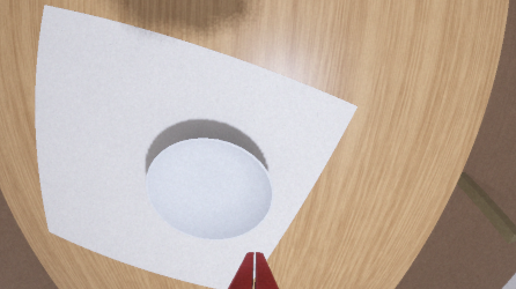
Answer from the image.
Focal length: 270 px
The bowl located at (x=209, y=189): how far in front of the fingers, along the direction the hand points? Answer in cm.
22.4 centimeters
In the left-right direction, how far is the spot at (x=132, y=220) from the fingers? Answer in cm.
21.9 centimeters to the left
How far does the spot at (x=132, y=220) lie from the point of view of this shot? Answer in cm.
42.2 centimeters
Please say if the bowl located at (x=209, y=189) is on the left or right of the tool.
left
